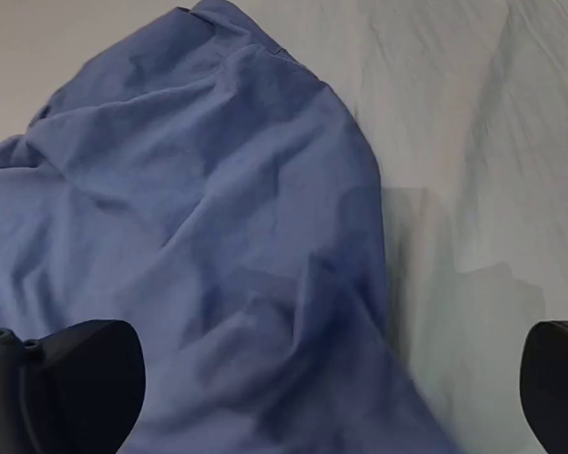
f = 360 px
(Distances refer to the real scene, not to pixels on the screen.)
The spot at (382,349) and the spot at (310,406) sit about 4.1 centimetres from each other.
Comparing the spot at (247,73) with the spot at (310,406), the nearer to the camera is the spot at (310,406).
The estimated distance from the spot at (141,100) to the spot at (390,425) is 21.4 centimetres.
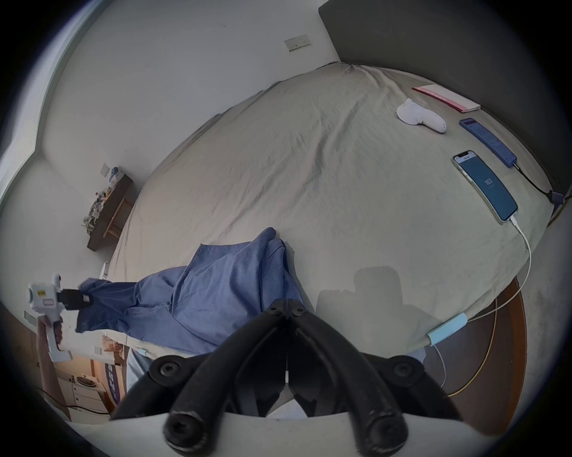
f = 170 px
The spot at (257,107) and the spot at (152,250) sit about 79.2 centimetres from each other.
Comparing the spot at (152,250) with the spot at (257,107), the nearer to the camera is the spot at (152,250).
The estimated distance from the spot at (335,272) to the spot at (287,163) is 25.0 centimetres.
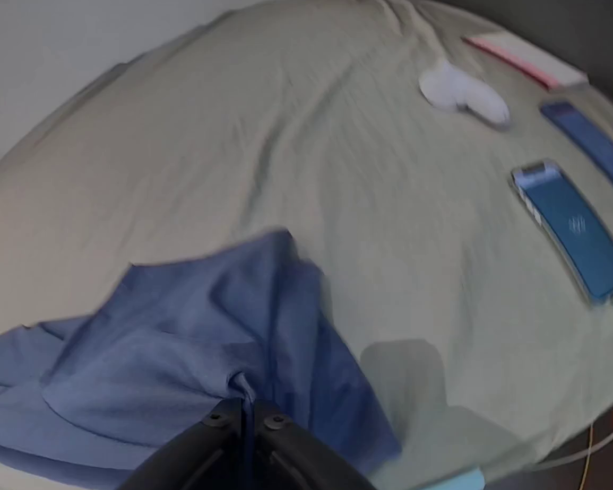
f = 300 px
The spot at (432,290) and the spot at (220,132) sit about 34.2 centimetres from each other.
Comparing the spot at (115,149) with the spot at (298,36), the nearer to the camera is the spot at (115,149).
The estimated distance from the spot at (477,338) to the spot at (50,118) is 162.2 centimetres.
